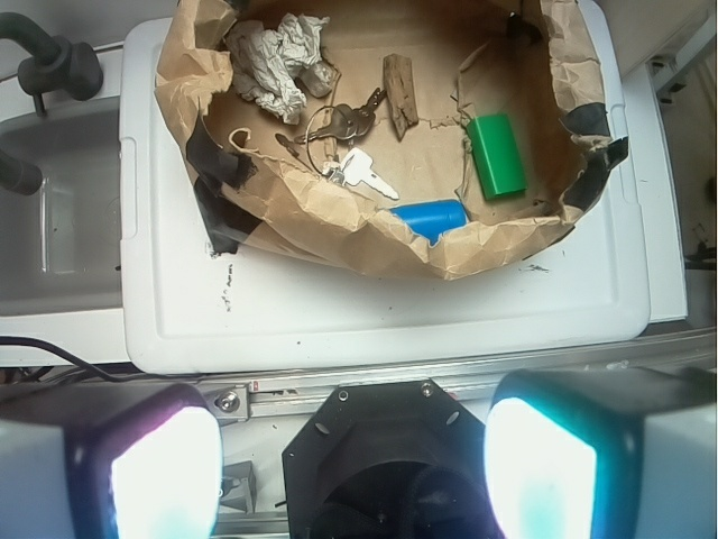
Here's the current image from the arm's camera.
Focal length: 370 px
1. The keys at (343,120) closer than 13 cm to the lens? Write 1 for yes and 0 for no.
0
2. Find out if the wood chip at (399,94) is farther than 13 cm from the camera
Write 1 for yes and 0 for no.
1
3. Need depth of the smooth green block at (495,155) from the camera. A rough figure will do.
Approximately 27 cm.
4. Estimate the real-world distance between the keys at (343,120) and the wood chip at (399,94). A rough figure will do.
Approximately 5 cm.
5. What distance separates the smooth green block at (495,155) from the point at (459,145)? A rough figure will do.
Approximately 3 cm.
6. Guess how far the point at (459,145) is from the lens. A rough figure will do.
Approximately 29 cm.
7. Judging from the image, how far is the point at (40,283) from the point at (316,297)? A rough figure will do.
Approximately 25 cm.
